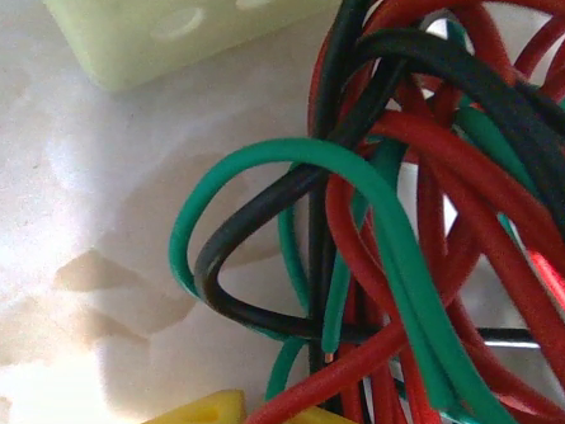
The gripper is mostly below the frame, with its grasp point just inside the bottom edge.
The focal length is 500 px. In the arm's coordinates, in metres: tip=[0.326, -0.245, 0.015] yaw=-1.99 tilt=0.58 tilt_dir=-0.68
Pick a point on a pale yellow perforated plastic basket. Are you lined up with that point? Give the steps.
Pale yellow perforated plastic basket: at (145, 3)
Spot straight below the gripper: (250, 419)
Gap right in the picture ≈ -0.019 m
Gap up in the picture ≈ 0.063 m
Picture right, in the arm's axes = (cos(yaw), sin(yaw)) = (cos(-1.99), sin(-1.99)) = (-0.407, -0.913)
Picture up, in the arm's axes = (-sin(yaw), cos(yaw)) = (0.913, -0.407)
Move = gap right × picture right + gap up × picture up = -0.019 × (-0.407, -0.913) + 0.063 × (0.913, -0.407) = (0.065, -0.008) m
Goal = tip + move = (0.326, -0.245) + (0.065, -0.008) = (0.391, -0.253) m
Length of the move = √(0.065² + (-0.008)²) = 0.065 m
Lined up (within 0.02 m)? 0.065 ≥ 0.02, so no
